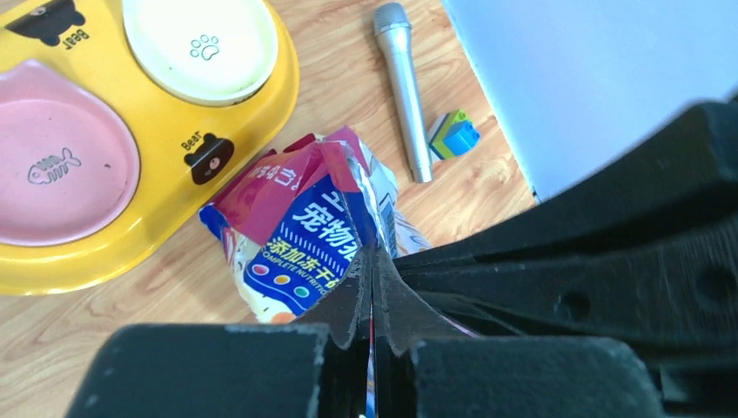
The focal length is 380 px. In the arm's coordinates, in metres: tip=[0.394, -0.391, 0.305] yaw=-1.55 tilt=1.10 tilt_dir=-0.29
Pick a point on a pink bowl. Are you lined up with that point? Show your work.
Pink bowl: at (70, 165)
Spot straight below the gripper: (278, 255)
Offset right in the picture ~ -0.135 m
Offset up in the picture ~ 0.073 m
Picture right, in the arm's axes = (cos(yaw), sin(yaw)) = (cos(-1.55), sin(-1.55)) = (0.021, -1.000)
Picture up, in the arm's axes = (-sin(yaw), cos(yaw)) = (1.000, 0.021)
Move = offset right * picture right + offset up * picture up = -0.135 * (0.021, -1.000) + 0.073 * (1.000, 0.021) = (0.070, 0.137) m
Target = tip + move = (0.394, -0.391) + (0.070, 0.137) = (0.464, -0.254) m
Length of the move = sqrt(0.070**2 + 0.137**2) = 0.154 m
Lined up (within 0.02 m)? 0.154 >= 0.02, so no
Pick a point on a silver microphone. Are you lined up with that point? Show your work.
Silver microphone: at (391, 17)
Spot straight below the gripper: (278, 255)
Offset right in the picture ~ 0.167 m
Offset up in the picture ~ 0.300 m
Picture right, in the arm's axes = (cos(yaw), sin(yaw)) = (cos(-1.55), sin(-1.55)) = (0.021, -1.000)
Picture up, in the arm's axes = (-sin(yaw), cos(yaw)) = (1.000, 0.021)
Move = offset right * picture right + offset up * picture up = 0.167 * (0.021, -1.000) + 0.300 * (1.000, 0.021) = (0.304, -0.161) m
Target = tip + move = (0.394, -0.391) + (0.304, -0.161) = (0.698, -0.552) m
Length of the move = sqrt(0.304**2 + (-0.161)**2) = 0.344 m
Lined up (within 0.02 m)? 0.344 >= 0.02, so no
